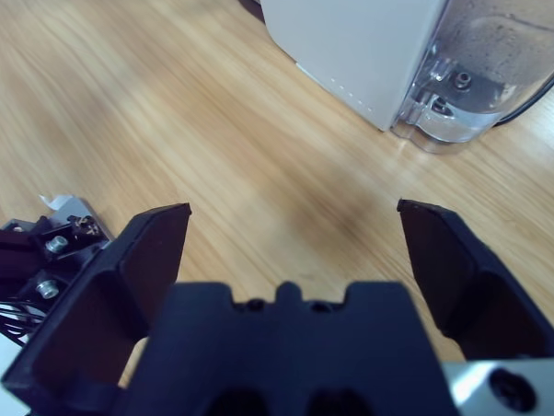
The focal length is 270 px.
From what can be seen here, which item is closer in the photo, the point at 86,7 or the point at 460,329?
the point at 460,329

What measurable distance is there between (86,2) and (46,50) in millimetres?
87

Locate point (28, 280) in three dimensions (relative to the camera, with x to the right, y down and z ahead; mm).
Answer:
(-218, 63, 241)

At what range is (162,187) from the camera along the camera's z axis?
0.294 meters

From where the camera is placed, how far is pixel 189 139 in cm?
30.3

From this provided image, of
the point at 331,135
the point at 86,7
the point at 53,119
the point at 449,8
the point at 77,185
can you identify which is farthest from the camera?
the point at 86,7

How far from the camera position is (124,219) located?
292 millimetres

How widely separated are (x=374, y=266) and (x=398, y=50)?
16.7 cm

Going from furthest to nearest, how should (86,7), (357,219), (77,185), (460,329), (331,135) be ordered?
(86,7)
(77,185)
(331,135)
(357,219)
(460,329)

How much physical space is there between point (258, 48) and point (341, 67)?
4.88 inches

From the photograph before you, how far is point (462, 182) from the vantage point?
0.803 ft

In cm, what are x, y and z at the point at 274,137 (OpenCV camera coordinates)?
(-0.2, -7.3, 28.7)

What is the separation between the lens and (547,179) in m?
0.233

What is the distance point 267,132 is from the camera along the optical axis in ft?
0.953

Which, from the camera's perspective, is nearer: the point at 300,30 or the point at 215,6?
the point at 300,30

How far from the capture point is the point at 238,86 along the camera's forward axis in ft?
1.017

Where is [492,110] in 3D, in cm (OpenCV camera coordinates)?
(15.2, -6.9, 18.8)

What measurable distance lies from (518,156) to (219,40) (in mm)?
337

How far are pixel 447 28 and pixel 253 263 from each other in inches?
8.74

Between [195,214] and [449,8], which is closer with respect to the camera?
[449,8]

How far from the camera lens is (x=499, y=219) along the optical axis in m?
0.232

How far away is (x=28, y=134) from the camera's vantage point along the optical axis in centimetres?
34.5

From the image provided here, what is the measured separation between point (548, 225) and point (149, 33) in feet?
1.557
